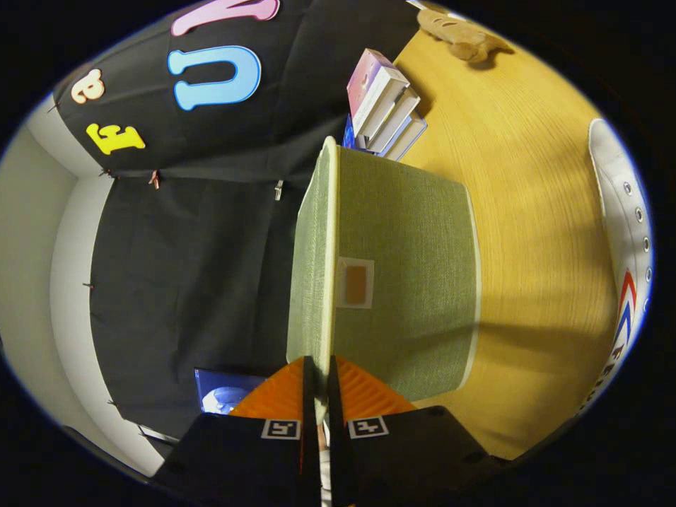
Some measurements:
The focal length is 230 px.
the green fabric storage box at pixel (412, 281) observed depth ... 0.189 meters
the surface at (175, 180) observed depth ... 0.957 meters
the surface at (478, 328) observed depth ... 0.204 meters
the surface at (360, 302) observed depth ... 0.173 meters
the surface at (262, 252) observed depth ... 1.009 meters
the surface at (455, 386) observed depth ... 0.188 meters
